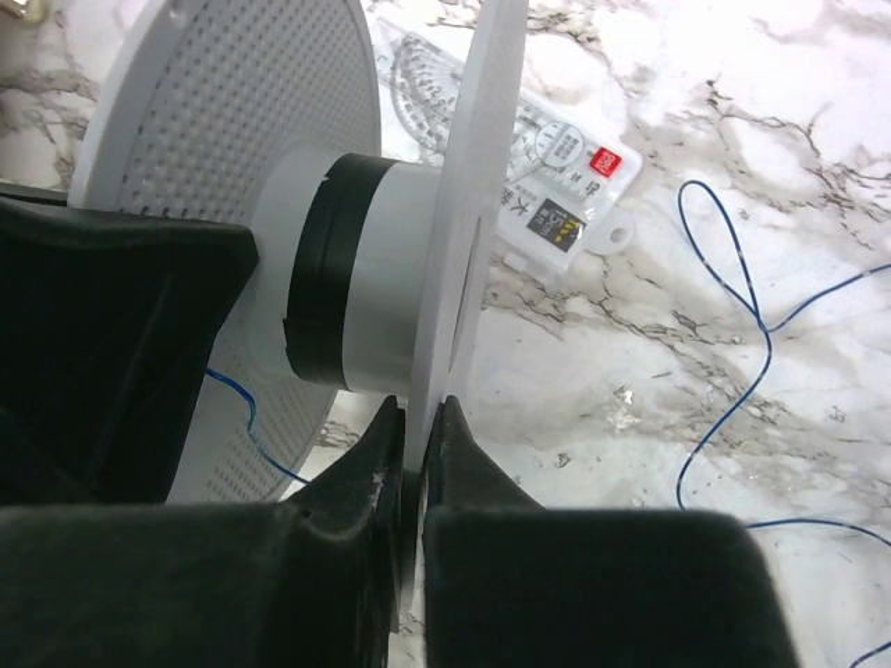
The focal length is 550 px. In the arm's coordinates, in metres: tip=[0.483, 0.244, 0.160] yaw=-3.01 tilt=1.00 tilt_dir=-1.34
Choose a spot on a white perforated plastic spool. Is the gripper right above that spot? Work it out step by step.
White perforated plastic spool: at (215, 82)
Spot straight below the gripper: (485, 407)
Offset right in the picture ≈ -0.039 m
Offset up in the picture ≈ 0.074 m
Picture right, in the arm's axes = (cos(yaw), sin(yaw)) = (cos(-3.01), sin(-3.01)) = (-0.991, -0.131)
Picture up, in the arm's axes = (-sin(yaw), cos(yaw)) = (0.131, -0.991)
Move = offset right × picture right + offset up × picture up = -0.039 × (-0.991, -0.131) + 0.074 × (0.131, -0.991) = (0.048, -0.068) m
Goal = tip + move = (0.483, 0.244) + (0.048, -0.068) = (0.531, 0.176) m
Length of the move = √(0.048² + (-0.068)²) = 0.083 m
Lined up (within 0.02 m)? 0.083 ≥ 0.02, so no
